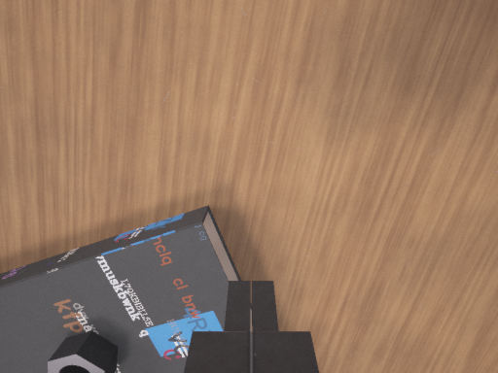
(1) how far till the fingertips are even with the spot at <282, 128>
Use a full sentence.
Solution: The forward offset of the spot at <282, 128> from the gripper's fingertips along the approach axis is 8.8 centimeters.
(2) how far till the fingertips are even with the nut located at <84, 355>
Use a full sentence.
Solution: The forward offset of the nut located at <84, 355> from the gripper's fingertips along the approach axis is 3.5 centimeters.
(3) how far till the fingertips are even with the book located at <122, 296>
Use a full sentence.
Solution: The forward offset of the book located at <122, 296> from the gripper's fingertips along the approach axis is 5.5 centimeters.
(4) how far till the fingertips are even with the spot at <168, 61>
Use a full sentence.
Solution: The forward offset of the spot at <168, 61> from the gripper's fingertips along the approach axis is 9.3 centimeters.
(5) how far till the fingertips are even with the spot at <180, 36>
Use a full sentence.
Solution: The forward offset of the spot at <180, 36> from the gripper's fingertips along the approach axis is 9.4 centimeters.
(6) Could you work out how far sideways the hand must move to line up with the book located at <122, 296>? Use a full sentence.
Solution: Measured left/right from the fingertips, the book located at <122, 296> sits 8.9 centimeters to the left.
